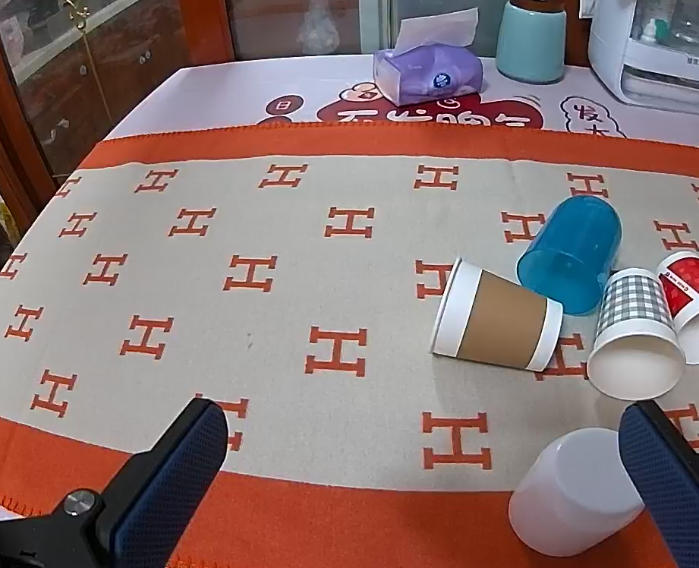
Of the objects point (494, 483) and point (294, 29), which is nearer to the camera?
point (494, 483)

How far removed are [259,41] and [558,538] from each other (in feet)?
2.893

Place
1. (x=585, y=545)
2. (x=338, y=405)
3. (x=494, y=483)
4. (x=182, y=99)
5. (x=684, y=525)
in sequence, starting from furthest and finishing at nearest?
(x=182, y=99), (x=338, y=405), (x=494, y=483), (x=585, y=545), (x=684, y=525)

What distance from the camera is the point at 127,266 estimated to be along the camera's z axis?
44.3 centimetres

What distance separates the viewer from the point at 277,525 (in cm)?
27.0

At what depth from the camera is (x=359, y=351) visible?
1.158 ft

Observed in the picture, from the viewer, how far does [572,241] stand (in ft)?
1.080

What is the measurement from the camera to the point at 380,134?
557 millimetres

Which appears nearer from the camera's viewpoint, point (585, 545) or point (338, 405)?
point (585, 545)

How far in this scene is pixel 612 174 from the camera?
47.3 cm

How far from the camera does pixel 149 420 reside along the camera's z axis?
0.328m

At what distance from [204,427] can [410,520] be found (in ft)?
0.684

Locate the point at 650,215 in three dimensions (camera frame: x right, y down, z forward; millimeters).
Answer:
(319, -73, 421)

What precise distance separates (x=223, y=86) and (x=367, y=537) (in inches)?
27.46

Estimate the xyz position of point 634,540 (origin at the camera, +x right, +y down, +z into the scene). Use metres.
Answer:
(0.177, 0.169, 0.227)

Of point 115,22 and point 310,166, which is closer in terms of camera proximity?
point 310,166

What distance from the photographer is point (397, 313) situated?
0.374 m

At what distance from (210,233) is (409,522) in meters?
0.332

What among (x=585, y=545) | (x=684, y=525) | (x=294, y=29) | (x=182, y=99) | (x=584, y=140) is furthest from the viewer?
(x=294, y=29)

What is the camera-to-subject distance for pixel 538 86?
2.081ft

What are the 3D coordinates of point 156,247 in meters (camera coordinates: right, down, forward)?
(-0.202, -0.037, 0.457)

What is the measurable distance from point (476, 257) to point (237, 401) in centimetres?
23.6

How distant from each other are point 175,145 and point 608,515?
0.627 m
